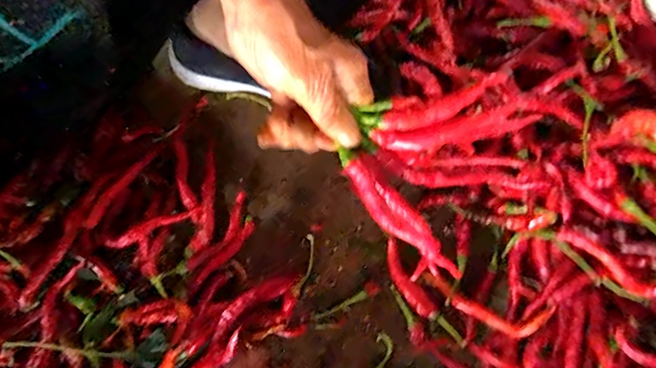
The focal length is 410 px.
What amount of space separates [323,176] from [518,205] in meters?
0.190

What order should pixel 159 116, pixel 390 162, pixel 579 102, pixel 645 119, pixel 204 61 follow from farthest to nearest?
pixel 159 116
pixel 204 61
pixel 579 102
pixel 645 119
pixel 390 162

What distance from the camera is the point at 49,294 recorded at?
0.368 meters

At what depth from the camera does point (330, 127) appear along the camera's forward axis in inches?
10.37

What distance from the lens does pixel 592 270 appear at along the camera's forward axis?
0.341 metres

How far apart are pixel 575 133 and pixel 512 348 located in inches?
7.94

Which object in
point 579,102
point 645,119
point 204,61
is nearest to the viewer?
point 645,119

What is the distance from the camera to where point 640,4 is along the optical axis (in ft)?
1.273

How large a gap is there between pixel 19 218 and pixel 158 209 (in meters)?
0.124

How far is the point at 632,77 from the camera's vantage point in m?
0.372

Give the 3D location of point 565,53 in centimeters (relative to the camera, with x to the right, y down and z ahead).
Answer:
(22.9, -12.6, 39.0)

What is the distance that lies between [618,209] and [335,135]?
0.256 meters

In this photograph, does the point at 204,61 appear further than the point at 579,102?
Yes

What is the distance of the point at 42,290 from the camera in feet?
1.202

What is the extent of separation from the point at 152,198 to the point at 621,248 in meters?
0.425

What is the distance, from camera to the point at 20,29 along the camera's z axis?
207 millimetres

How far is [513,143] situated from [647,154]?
0.106 meters

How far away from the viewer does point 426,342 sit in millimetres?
387

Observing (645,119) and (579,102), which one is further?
(579,102)

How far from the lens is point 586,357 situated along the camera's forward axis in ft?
1.090

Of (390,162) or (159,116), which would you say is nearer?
(390,162)

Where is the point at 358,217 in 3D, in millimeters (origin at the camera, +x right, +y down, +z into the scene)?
(31, 35, 421)

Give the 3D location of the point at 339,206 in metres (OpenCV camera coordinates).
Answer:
(0.012, 0.023, 0.424)
